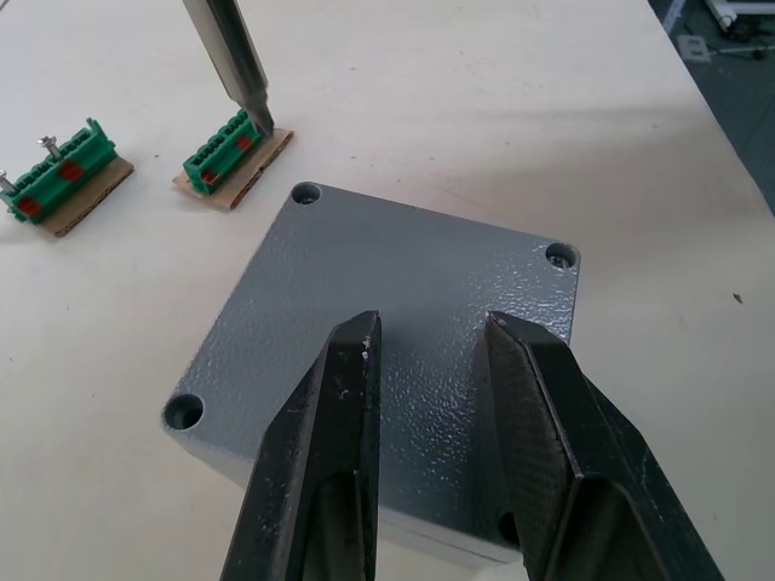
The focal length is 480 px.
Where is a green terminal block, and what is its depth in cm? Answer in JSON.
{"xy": [227, 145], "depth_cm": 18.8}
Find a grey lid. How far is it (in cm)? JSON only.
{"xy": [400, 340], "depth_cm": 10.6}
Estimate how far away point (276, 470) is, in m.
0.061
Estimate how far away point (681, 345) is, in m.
0.157
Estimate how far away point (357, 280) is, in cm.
11.5
